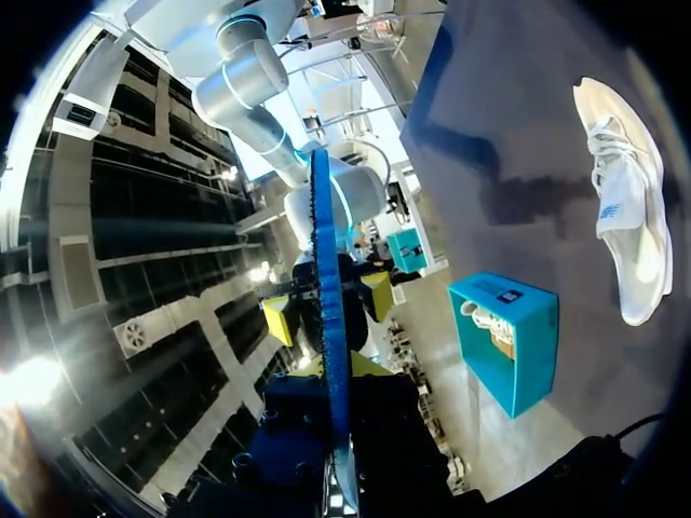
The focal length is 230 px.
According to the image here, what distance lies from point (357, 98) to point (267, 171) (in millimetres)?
2642

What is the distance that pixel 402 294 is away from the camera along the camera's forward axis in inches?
284.64

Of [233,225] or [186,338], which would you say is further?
[233,225]

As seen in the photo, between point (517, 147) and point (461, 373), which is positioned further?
point (461, 373)

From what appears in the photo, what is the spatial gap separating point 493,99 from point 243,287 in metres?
7.353

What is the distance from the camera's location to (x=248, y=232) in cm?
746.3

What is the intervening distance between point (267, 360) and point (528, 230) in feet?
25.249

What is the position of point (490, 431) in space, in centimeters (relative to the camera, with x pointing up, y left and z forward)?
(-283.5, -250.5, 247.8)

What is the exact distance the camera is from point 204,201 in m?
5.660

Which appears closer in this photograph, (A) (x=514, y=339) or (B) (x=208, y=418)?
(A) (x=514, y=339)

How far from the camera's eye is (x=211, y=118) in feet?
1.025

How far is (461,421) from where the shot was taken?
13.602 ft

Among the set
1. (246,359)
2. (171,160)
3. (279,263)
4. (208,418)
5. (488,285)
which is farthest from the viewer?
(279,263)

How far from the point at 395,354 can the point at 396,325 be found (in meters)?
1.308

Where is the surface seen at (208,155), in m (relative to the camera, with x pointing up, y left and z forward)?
(3.564, 4.408, 5.927)

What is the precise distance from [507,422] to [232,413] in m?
5.938

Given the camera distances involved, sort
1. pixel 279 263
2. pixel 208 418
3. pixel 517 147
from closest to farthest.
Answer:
1. pixel 517 147
2. pixel 208 418
3. pixel 279 263

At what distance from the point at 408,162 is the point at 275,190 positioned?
6690 millimetres

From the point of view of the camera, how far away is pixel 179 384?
11.214 ft

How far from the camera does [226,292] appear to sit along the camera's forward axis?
589.6 centimetres

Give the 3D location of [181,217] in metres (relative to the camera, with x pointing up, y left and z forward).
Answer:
(1.222, 4.183, 4.756)

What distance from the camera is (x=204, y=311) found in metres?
4.913

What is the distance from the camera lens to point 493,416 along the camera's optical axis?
7.681 ft
